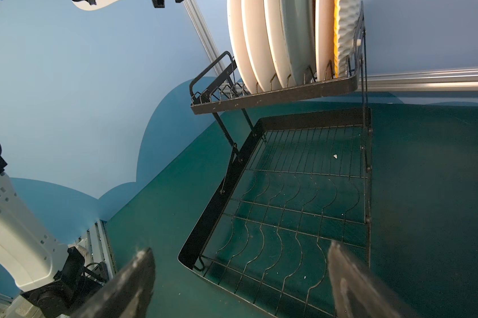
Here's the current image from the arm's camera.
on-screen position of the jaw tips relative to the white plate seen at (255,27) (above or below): Below.
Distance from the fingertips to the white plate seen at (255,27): 0.219 meters.
